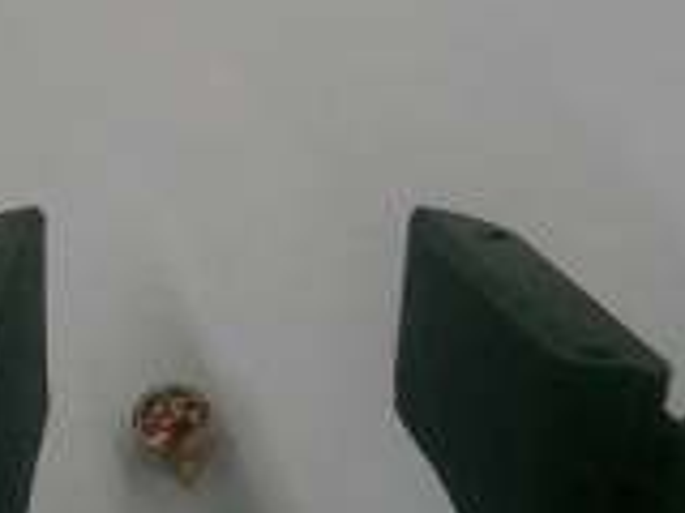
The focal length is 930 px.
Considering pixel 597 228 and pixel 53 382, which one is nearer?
pixel 53 382

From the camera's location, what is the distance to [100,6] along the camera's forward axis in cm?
17.8

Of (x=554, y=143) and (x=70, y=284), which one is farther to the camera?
(x=554, y=143)

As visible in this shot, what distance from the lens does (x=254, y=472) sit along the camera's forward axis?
0.14 m

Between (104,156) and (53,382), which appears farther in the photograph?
(104,156)

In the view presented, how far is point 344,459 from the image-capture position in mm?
138

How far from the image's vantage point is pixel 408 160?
6.55 inches

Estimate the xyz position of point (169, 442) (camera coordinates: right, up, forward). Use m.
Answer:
(-0.025, -0.027, 0.132)

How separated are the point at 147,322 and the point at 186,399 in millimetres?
16

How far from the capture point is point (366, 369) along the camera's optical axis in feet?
0.48

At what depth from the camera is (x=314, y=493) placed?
135 mm

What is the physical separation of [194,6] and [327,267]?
0.06 meters

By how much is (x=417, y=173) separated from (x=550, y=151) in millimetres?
23

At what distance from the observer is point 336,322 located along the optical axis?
0.489ft

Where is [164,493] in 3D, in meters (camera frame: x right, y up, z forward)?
(-0.025, -0.034, 0.132)

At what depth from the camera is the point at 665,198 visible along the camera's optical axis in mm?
168

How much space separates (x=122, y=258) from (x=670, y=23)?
111 millimetres

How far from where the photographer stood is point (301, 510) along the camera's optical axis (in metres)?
0.13

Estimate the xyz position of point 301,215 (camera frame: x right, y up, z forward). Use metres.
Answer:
(-0.007, 0.007, 0.158)

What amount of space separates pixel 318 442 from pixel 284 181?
0.05 meters

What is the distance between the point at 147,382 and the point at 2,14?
0.09 metres
